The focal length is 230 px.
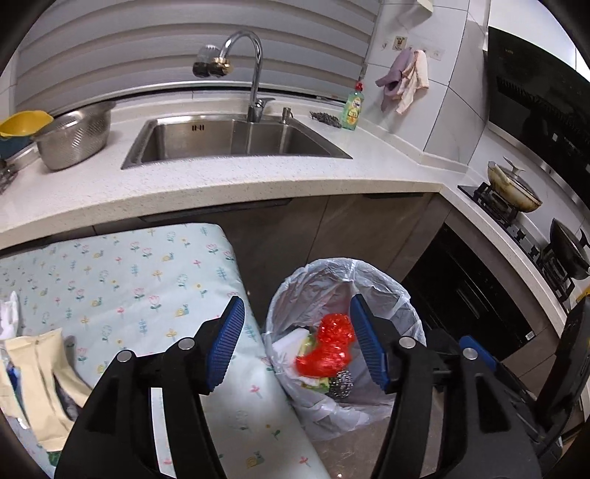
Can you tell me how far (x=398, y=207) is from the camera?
67.7 centimetres

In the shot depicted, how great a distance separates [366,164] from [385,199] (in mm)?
115

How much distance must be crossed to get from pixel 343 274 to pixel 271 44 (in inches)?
35.17

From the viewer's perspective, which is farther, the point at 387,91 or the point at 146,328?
the point at 387,91

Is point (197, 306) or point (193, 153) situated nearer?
point (197, 306)

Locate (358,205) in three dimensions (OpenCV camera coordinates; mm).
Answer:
(163, -90, 575)

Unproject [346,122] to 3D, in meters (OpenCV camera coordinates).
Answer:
(0.215, -0.499, 0.860)

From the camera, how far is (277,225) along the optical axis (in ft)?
1.63

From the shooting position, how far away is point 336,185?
47.0 cm

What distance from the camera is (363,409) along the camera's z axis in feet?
0.62

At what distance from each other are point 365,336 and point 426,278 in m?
0.91

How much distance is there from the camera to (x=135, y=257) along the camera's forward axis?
11.23 inches

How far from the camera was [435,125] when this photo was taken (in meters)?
0.66

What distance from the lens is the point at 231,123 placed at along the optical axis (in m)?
0.72

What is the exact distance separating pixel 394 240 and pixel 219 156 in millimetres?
704

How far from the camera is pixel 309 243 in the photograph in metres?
0.60

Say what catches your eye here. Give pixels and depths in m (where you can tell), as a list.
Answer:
- white counter [229,181]: 0.365 m
- red crinkled wrapper [328,350]: 0.333 m
- floral-covered table [140,280]: 0.259 m
- clear plastic bag [391,287]
- steel scourer [341,383]
- steel sink [236,140]: 0.760 m
